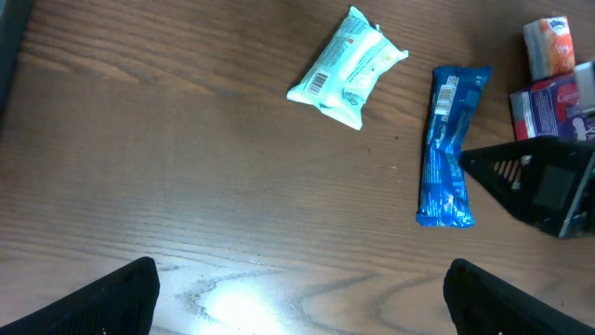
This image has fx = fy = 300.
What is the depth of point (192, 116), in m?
0.313
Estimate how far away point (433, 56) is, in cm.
37.3
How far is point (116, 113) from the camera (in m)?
0.298
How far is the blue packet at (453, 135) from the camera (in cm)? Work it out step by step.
Real size: about 18.5 cm
Edge pixels: (444, 226), (461, 68)
Size in the image = sqrt((461 - 444)^2 + (226 - 68)^2) = 159 px
Depth = focal length * real size / size in the image = 300 * 18.5 / 159 = 34.9 cm
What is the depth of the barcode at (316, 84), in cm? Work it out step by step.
Real size: about 2.3 cm
Edge pixels: (312, 93), (322, 73)
Size in the image = sqrt((322 - 312)^2 + (93 - 73)^2) = 22 px
Depth = focal length * real size / size in the image = 300 * 2.3 / 22 = 31.4 cm
